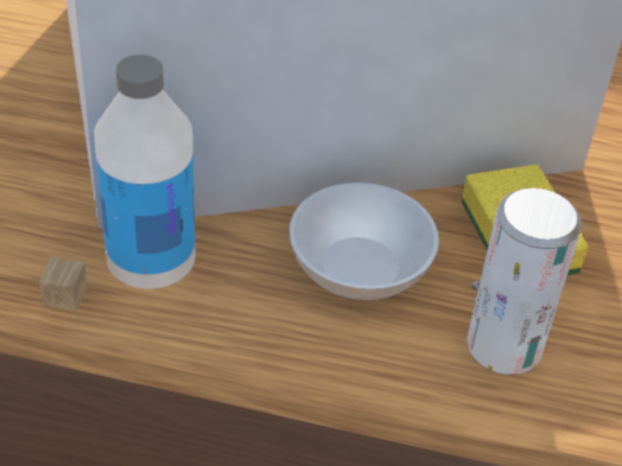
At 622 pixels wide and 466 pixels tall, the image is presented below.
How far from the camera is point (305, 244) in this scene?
2.781 feet

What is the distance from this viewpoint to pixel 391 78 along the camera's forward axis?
831mm

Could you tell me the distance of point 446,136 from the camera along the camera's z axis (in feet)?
2.907

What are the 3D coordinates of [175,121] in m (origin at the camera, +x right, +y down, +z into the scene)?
(-0.090, -0.074, 0.751)

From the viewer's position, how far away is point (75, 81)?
0.995 metres

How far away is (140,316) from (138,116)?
15.4 centimetres

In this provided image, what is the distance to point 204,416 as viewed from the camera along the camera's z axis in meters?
1.622

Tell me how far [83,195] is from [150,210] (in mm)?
140

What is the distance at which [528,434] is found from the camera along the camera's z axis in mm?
757

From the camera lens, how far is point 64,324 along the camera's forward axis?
80.1cm

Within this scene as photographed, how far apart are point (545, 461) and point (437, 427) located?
0.075 metres

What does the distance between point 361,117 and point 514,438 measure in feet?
0.855

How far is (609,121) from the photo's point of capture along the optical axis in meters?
0.997

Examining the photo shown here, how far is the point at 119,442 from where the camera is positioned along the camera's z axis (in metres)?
1.584

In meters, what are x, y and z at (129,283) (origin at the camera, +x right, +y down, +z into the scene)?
(-0.132, 0.037, 0.829)

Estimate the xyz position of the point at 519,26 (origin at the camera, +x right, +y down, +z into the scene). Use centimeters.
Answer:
(15.1, -15.0, 82.4)

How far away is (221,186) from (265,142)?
5.1 centimetres
